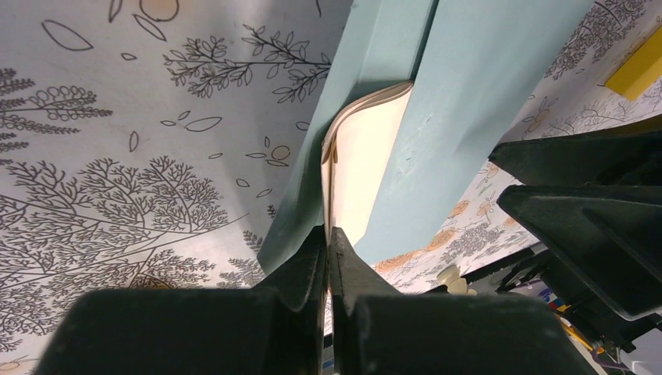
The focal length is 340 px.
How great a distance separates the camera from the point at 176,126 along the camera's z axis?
0.336 feet

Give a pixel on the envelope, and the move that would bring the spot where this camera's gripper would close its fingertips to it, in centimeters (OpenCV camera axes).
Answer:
[476, 101], offset (7.0, -6.1, 0.8)

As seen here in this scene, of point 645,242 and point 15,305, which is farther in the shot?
point 645,242

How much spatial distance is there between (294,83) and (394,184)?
87 millimetres

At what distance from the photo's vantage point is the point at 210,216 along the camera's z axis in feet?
0.45

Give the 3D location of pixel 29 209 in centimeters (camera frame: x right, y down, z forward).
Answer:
(-9.2, 0.6, 10.1)

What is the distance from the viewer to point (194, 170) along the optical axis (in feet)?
0.38

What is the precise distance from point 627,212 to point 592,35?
87mm

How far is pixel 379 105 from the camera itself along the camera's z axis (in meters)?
0.13

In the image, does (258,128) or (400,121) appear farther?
(400,121)

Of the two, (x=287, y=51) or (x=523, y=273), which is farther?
(x=523, y=273)

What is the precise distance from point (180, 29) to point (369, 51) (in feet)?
0.19

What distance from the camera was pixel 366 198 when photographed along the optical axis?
16.8 cm

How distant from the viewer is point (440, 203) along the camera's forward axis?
0.720ft

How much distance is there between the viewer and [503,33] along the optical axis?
0.13 m

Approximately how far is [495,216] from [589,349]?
339 millimetres

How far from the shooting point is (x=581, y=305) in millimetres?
474

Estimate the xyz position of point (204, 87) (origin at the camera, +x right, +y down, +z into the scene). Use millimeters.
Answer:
(-37, -30, 97)
